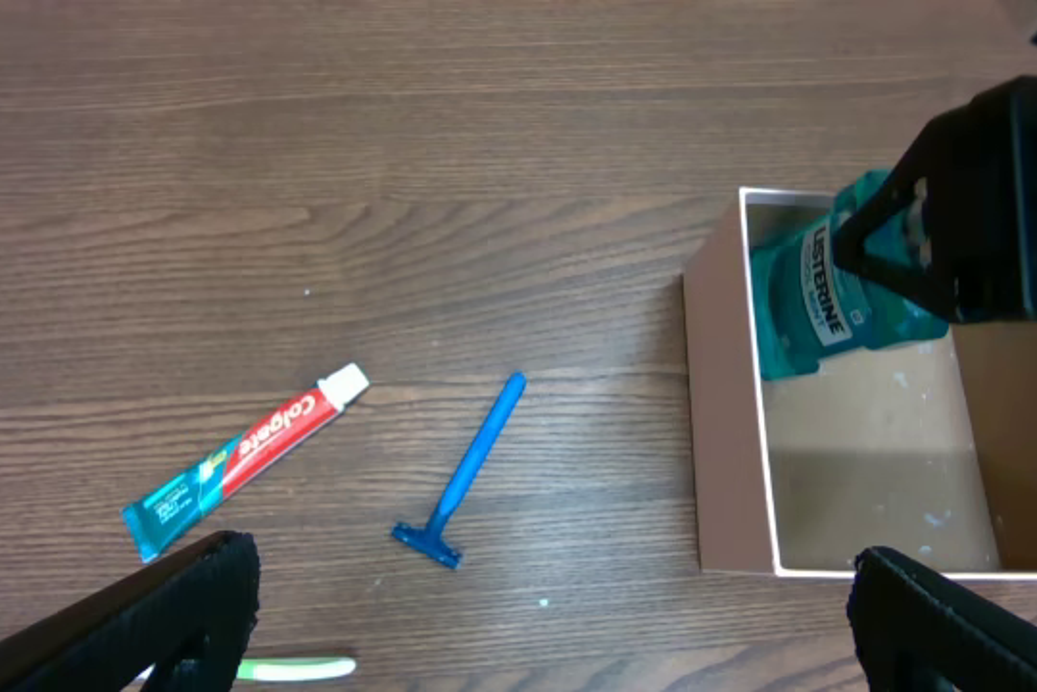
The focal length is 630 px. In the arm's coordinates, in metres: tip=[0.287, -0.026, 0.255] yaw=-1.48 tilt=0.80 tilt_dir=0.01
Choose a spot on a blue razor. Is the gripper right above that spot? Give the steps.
Blue razor: at (423, 539)
Where the gripper would land: (503, 569)
Offset right in the image ~ -0.045 m
Offset up in the image ~ 0.015 m
Image right, in the arm's axes = (cos(yaw), sin(yaw)) = (cos(-1.48), sin(-1.48)) = (0.091, -0.996)
Image up, in the arm's axes = (-sin(yaw), cos(yaw)) = (0.996, 0.091)
Move = offset right * image right + offset up * image up = -0.045 * (0.091, -0.996) + 0.015 * (0.996, 0.091) = (0.011, 0.046) m
New position = tip + move = (0.287, -0.026) + (0.011, 0.046) = (0.298, 0.020) m
Distance to move = sqrt(0.011**2 + 0.046**2) = 0.047 m
Lined up (within 0.02 m)? 0.047 >= 0.02, so no
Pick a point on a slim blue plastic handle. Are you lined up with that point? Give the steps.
Slim blue plastic handle: at (486, 435)
Where the gripper would land: (503, 569)
Offset right in the image ~ -0.012 m
Offset up in the image ~ 0.072 m
Image right, in the arm's axes = (cos(yaw), sin(yaw)) = (cos(-1.48), sin(-1.48)) = (0.091, -0.996)
Image up, in the arm's axes = (-sin(yaw), cos(yaw)) = (0.996, 0.091)
Move = offset right * image right + offset up * image up = -0.012 * (0.091, -0.996) + 0.072 * (0.996, 0.091) = (0.071, 0.019) m
New position = tip + move = (0.287, -0.026) + (0.071, 0.019) = (0.358, -0.007) m
Distance to move = sqrt(0.071**2 + 0.019**2) = 0.073 m
Lined up (within 0.02 m)? 0.073 >= 0.02, so no
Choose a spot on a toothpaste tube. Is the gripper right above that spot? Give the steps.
Toothpaste tube: at (171, 510)
Where the gripper would land: (503, 569)
Offset right in the image ~ -0.180 m
Offset up in the image ~ 0.027 m
Image right, in the arm's axes = (cos(yaw), sin(yaw)) = (cos(-1.48), sin(-1.48)) = (0.091, -0.996)
Image up, in the arm's axes = (-sin(yaw), cos(yaw)) = (0.996, 0.091)
Move = offset right * image right + offset up * image up = -0.180 * (0.091, -0.996) + 0.027 * (0.996, 0.091) = (0.011, 0.182) m
New position = tip + move = (0.287, -0.026) + (0.011, 0.182) = (0.298, 0.156) m
Distance to move = sqrt(0.011**2 + 0.182**2) = 0.182 m
Lined up (within 0.02 m)? 0.182 >= 0.02, so no
